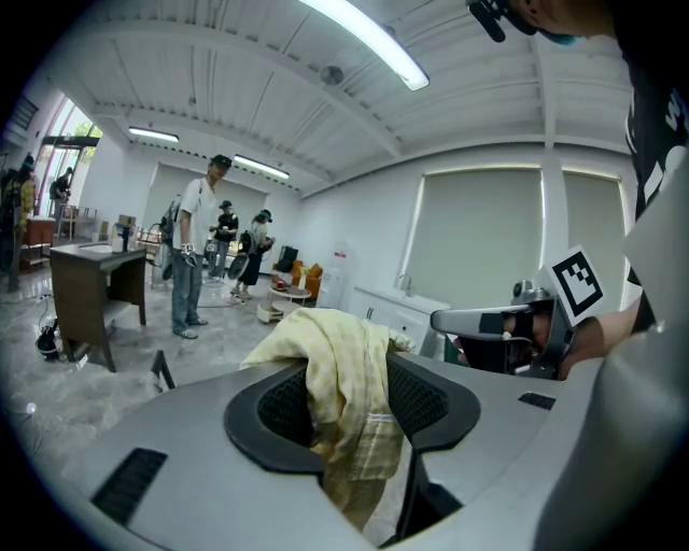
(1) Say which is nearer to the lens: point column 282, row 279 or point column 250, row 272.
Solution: That would be point column 250, row 272.
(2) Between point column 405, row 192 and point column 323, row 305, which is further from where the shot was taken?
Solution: Point column 323, row 305 is further away.
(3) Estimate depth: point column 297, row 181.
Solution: The camera is 387 centimeters from point column 297, row 181.
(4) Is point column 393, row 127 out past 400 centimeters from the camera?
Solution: no
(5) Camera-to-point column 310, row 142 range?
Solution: Its depth is about 229 centimeters.
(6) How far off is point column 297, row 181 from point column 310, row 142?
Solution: It comes to 175 centimeters.
